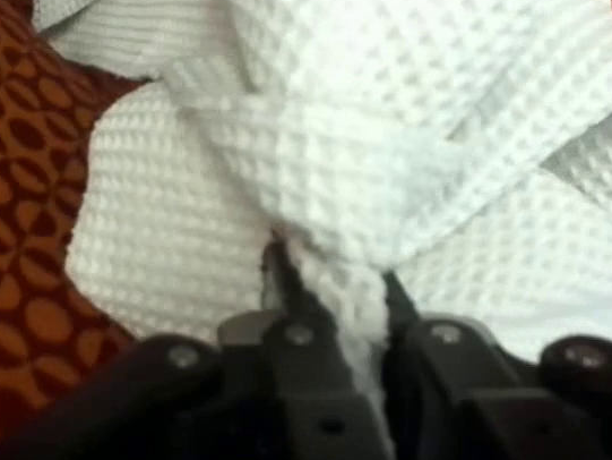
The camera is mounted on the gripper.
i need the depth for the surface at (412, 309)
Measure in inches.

6 inches from the camera.

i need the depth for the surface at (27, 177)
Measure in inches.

9 inches from the camera.

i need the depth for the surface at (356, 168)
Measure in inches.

5 inches from the camera.

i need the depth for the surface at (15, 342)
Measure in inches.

7 inches from the camera.

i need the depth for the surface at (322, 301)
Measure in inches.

6 inches from the camera.

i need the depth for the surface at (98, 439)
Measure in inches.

4 inches from the camera.

